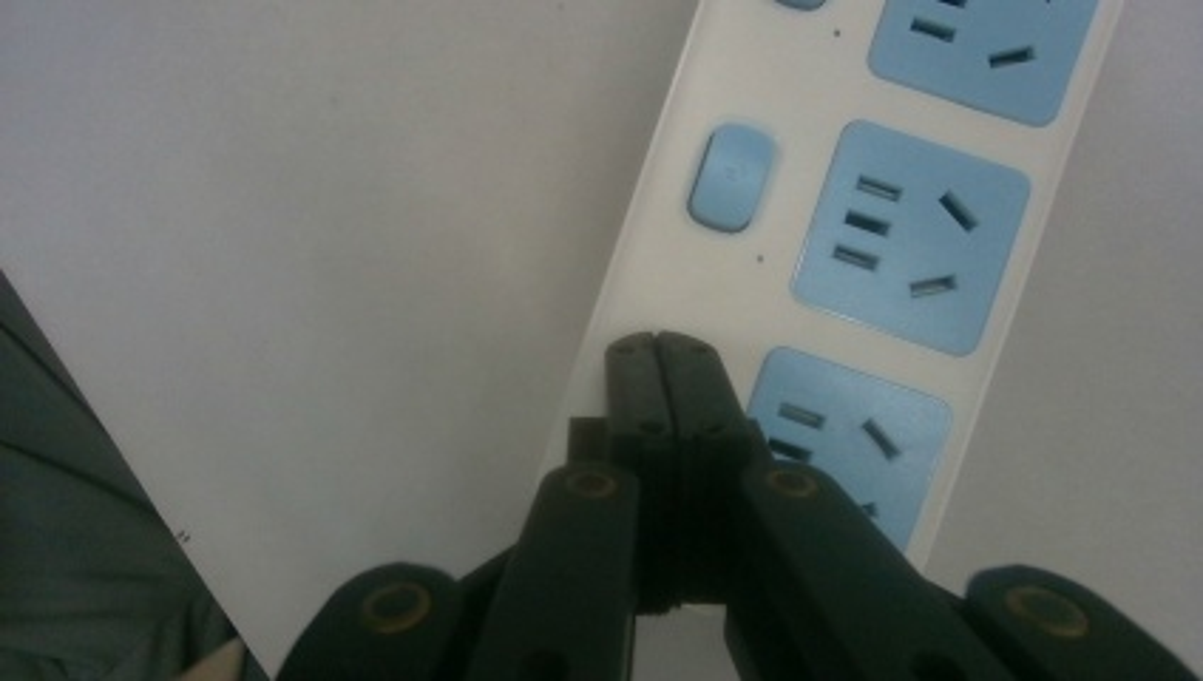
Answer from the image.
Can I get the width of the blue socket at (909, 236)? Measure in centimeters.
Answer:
roughly 3.4 cm
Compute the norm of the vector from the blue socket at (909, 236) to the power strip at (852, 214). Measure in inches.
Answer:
roughly 0.4 in
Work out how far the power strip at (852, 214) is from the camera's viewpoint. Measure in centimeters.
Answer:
roughly 10.7 cm
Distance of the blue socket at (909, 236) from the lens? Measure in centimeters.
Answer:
roughly 10.7 cm
